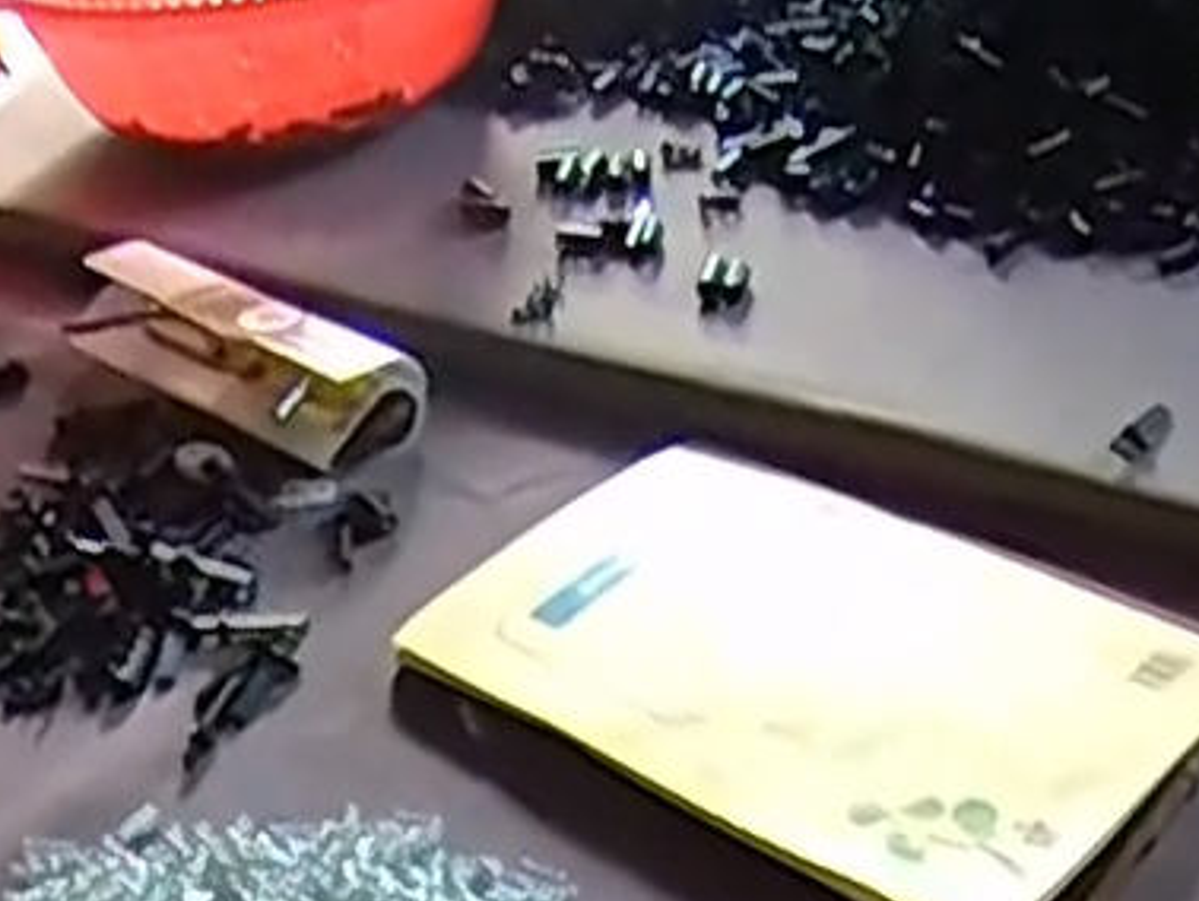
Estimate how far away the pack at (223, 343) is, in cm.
66.5
